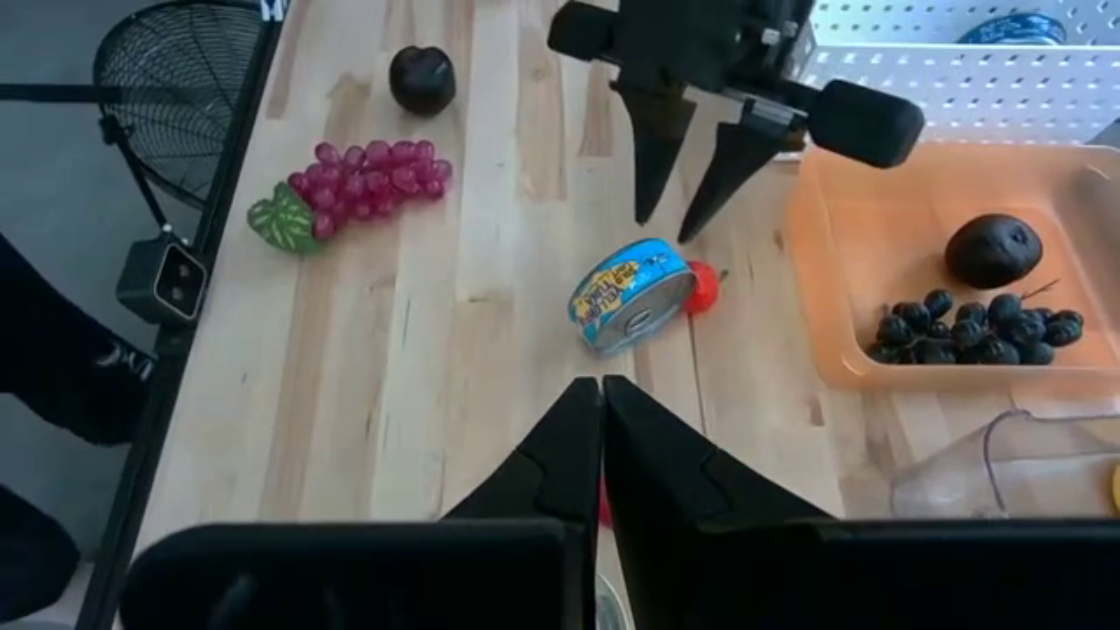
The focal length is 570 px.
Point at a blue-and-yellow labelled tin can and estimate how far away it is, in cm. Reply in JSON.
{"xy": [632, 294], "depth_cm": 34.5}
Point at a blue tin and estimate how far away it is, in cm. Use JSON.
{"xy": [1036, 28], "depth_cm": 46.1}
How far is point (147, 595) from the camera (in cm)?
3.4
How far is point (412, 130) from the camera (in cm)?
50.1
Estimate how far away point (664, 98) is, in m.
0.295
